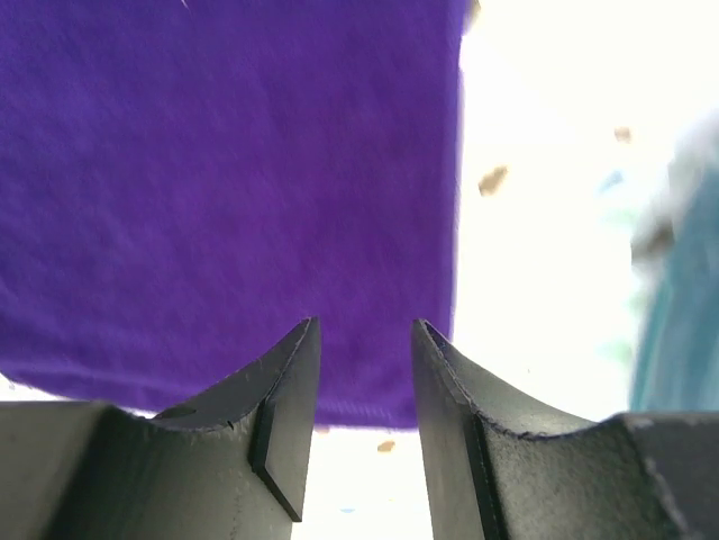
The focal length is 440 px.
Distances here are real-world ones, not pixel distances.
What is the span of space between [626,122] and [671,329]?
0.315 feet

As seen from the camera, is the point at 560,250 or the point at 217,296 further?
the point at 217,296

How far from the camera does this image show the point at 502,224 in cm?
19.9

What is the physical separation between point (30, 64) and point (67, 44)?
24 mm

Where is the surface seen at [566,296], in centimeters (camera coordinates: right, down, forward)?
(9.2, 0.9, 20.5)

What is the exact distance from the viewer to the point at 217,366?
0.829ft

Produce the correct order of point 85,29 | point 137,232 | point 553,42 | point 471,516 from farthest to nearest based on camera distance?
point 137,232 > point 85,29 > point 553,42 > point 471,516

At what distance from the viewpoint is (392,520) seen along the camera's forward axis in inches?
10.96

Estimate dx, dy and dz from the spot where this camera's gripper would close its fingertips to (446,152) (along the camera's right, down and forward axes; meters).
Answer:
(0.035, -0.071, 0.041)

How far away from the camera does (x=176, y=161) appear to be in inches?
8.37

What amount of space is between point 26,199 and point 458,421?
26.9cm

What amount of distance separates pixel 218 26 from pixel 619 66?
0.164 m

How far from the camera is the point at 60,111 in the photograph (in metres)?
0.215

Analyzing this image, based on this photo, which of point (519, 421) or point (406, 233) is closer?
point (519, 421)

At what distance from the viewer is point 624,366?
0.212 meters

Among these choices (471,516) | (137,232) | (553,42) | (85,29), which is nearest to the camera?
(471,516)

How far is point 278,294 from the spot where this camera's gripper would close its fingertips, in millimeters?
91

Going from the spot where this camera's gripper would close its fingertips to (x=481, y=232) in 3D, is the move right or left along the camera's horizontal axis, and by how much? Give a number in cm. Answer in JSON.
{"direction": "right", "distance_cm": 5.3}

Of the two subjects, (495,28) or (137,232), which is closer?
(495,28)

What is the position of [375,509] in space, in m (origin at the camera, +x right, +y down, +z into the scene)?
(0.005, 0.147, 0.278)

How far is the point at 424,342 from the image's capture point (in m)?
0.123

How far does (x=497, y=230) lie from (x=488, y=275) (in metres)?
0.022

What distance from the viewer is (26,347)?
279 mm

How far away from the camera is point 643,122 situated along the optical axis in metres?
0.174

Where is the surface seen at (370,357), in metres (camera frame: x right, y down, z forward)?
(0.001, 0.042, 0.231)

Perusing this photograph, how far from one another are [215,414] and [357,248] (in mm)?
146

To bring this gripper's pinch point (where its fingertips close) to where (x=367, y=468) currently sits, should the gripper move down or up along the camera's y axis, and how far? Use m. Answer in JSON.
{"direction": "down", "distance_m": 0.098}
